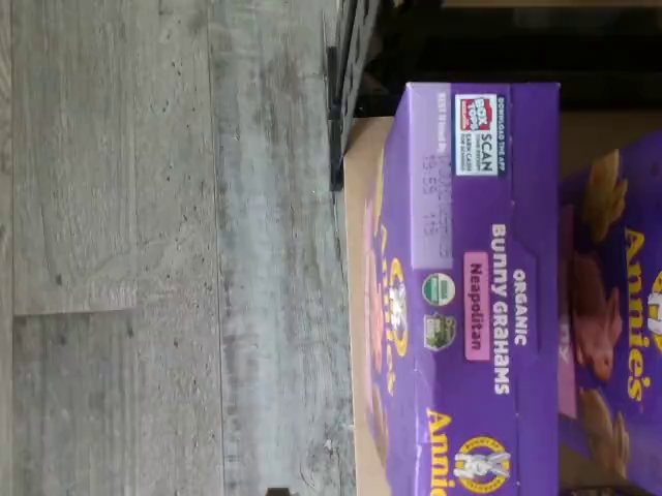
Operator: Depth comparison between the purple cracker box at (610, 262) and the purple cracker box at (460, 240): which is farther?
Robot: The purple cracker box at (610, 262)
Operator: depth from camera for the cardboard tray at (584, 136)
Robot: Approximately 39.3 cm
